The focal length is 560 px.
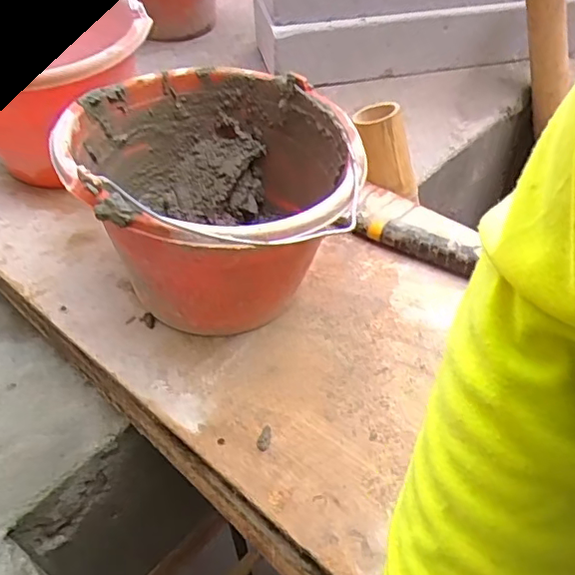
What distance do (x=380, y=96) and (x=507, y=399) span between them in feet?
2.97

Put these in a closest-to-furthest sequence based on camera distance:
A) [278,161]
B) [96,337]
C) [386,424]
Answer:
[386,424]
[96,337]
[278,161]

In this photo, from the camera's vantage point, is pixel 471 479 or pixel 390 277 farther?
pixel 390 277

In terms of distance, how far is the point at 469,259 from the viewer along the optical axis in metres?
0.55

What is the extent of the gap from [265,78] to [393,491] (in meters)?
0.38

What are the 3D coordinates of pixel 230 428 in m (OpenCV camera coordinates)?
(-0.045, 0.110, 0.438)

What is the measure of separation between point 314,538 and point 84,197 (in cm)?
28.2

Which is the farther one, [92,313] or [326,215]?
[92,313]

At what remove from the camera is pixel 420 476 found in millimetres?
236

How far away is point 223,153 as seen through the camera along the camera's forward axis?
563 mm

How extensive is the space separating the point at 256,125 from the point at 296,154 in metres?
0.05

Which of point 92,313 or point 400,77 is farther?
point 400,77

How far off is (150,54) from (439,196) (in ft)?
2.26

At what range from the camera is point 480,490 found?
0.21 metres

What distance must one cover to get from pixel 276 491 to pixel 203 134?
35.6 centimetres

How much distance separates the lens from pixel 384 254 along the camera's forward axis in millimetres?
582

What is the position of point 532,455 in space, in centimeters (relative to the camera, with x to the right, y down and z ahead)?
(8.7, 6.0, 20.0)

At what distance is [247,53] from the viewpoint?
47.04 inches

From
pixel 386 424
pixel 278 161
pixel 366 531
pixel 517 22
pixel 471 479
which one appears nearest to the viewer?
pixel 471 479

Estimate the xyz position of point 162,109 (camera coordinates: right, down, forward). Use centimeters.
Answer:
(-12.3, -17.5, 55.1)

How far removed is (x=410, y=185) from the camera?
2.205ft

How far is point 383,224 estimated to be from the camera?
1.940ft

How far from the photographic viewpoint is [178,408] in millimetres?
450
